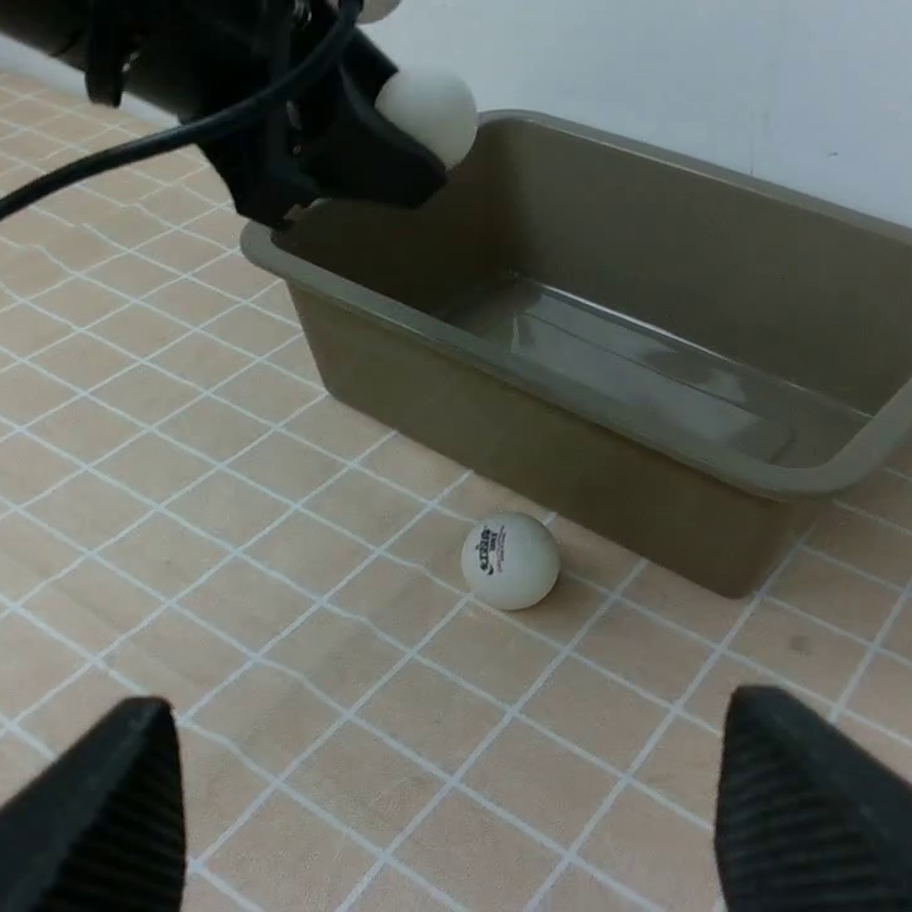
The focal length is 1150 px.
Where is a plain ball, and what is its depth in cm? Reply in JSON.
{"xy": [508, 552], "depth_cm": 45.2}
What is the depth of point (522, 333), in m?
0.645
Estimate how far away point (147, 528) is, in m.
0.513
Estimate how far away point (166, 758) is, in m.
0.109
